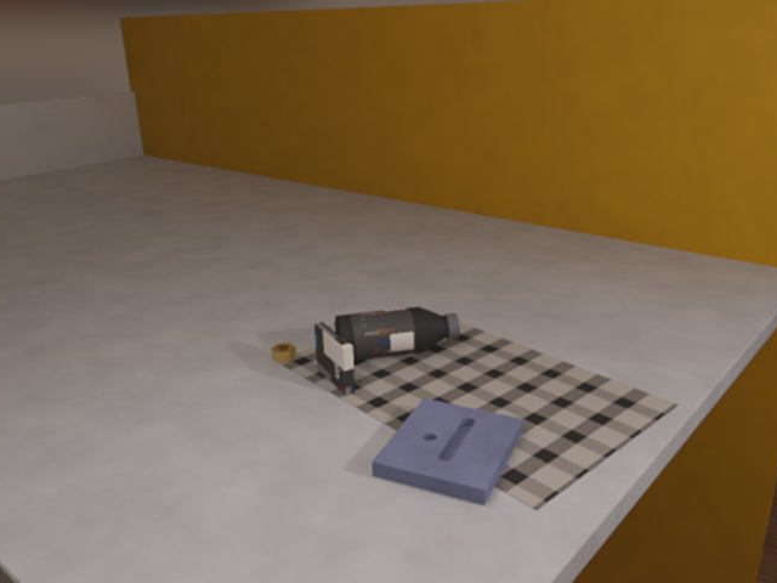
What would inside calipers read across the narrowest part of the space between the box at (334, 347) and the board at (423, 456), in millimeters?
around 81 mm

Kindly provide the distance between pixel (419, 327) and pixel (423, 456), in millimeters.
around 220 mm

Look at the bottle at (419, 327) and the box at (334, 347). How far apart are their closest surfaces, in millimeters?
around 13 mm

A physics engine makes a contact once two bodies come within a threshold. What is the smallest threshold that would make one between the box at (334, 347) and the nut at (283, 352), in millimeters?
around 38 mm

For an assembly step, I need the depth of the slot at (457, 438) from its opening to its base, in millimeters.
around 8 mm

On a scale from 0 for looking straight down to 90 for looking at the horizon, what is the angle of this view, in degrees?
around 69°

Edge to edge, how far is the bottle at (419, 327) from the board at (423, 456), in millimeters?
around 111 mm

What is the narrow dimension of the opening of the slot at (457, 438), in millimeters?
around 13 mm

